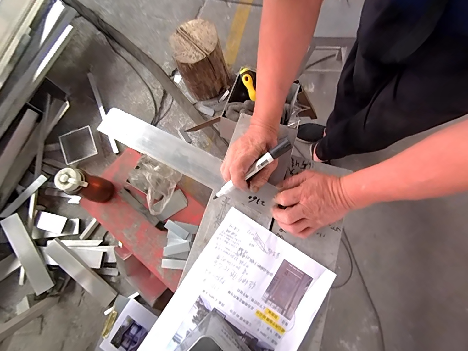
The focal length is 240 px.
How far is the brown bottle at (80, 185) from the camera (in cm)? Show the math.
Edge pixels: (54, 177), (114, 193)
Physical size ≈ 18.0 cm
Size in pixels = sqrt((114 - 54)^2 + (193 - 177)^2) = 62 px
Distance from the camera = focal length * physical size / size in pixels = 240 * 18.0 / 62 = 69.7 cm
